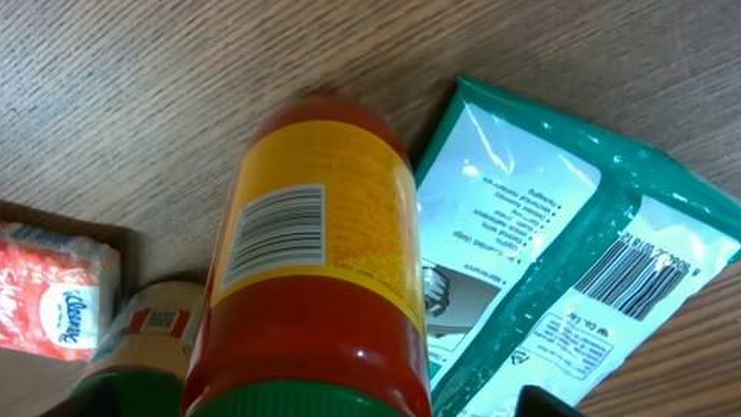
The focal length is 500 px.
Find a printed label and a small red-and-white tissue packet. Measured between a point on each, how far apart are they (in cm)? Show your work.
Printed label: at (322, 218), depth ≈ 10.3 cm
Small red-and-white tissue packet: at (25, 279), depth ≈ 20.9 cm
Gap across the image ≈ 12.6 cm
Depth gap = 20.9 - 10.3 = 10.6 cm
Total distance = √(gap across the image² + depth gap²) = √(12.6² + 10.6²) = 16.5 cm
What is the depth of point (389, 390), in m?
0.07
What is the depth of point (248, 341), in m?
0.08
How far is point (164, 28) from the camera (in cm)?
18.3
